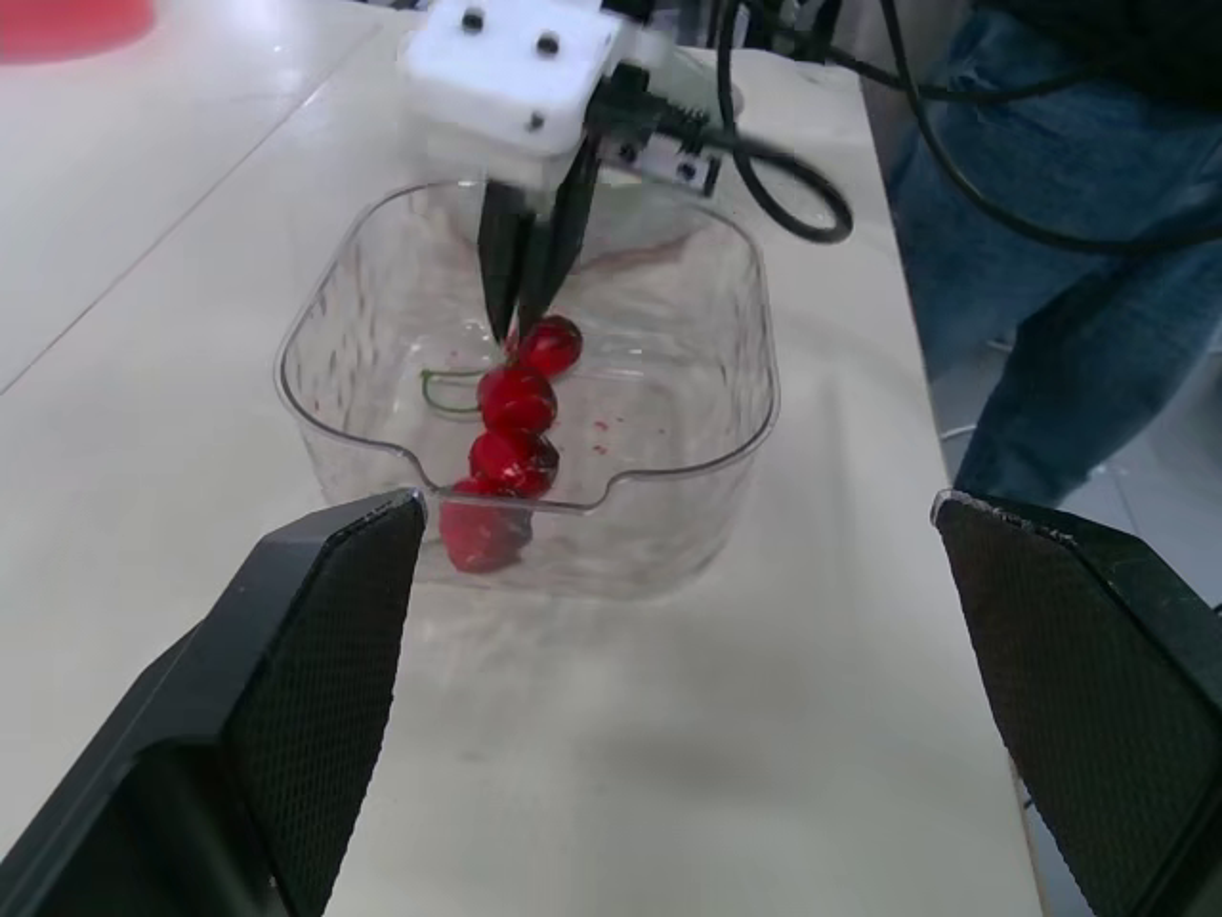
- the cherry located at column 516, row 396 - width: 2.8 centimetres.
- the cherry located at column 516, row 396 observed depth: 26.8 centimetres.
